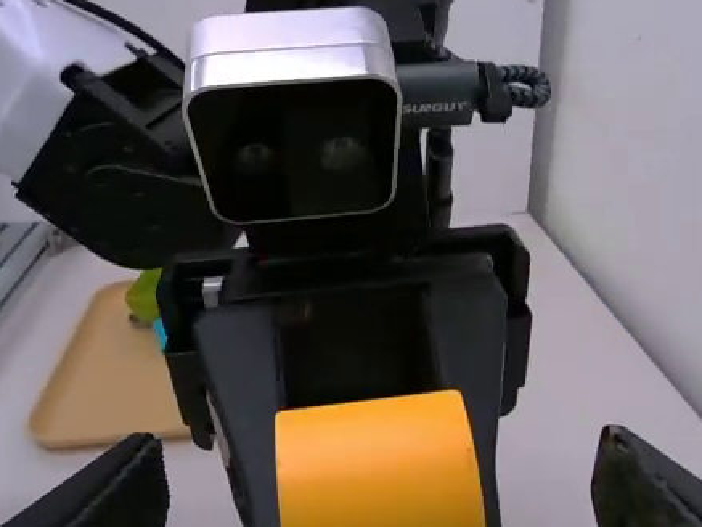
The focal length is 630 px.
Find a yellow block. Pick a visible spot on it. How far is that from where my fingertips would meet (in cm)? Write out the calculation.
Where the fingertips would meet: at (377, 464), depth: about 9.5 cm
Yellow block: at (379, 484), depth: about 9.5 cm
Forward = object depth - fingertip depth = 9.5 - 9.5 = 0.0 cm
Right of the fingertips: about 0.0 cm
Down from the fingertips: about 0.3 cm
Distance = sqrt(forward^2 + right^2 + down^2) = sqrt(0.0^2 + 0.0^2 + 0.3^2) = 0.3 cm
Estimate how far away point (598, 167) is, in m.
0.731
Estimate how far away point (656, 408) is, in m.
0.552
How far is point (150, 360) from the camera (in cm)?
61.5
